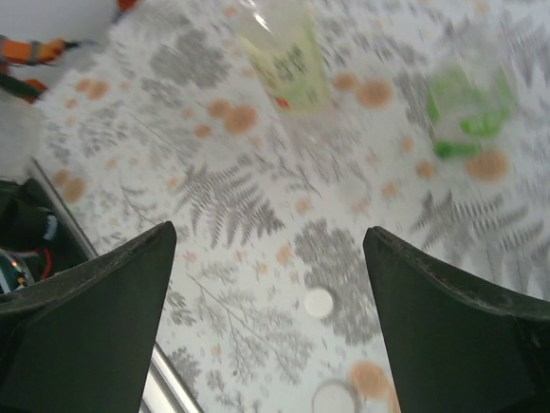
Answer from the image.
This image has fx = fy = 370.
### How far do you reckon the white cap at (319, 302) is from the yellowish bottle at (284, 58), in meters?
Straight line: 0.227 metres.

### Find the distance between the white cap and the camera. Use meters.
Depth: 0.361 metres.

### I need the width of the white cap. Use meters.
It's about 0.028 metres across.

